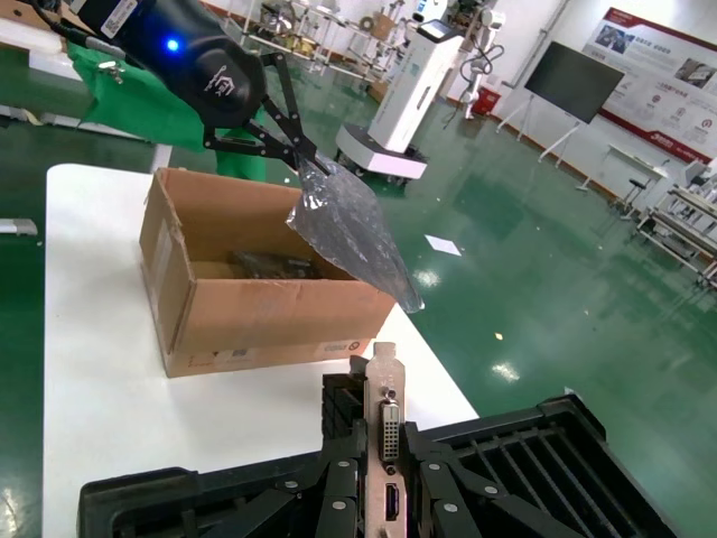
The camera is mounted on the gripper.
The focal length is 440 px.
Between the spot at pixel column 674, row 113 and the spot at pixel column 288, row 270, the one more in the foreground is the spot at pixel column 288, row 270.
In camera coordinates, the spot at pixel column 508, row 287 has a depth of 3.01 meters.
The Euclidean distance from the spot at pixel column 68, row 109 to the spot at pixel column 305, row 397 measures 2.48 meters.
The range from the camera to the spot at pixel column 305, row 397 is 0.62 meters.
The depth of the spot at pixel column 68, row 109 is 2.32 meters.
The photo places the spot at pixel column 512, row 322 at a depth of 2.65 meters.
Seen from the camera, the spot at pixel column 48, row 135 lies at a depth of 2.22 meters.
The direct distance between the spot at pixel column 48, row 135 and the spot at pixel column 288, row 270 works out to 2.17 meters.
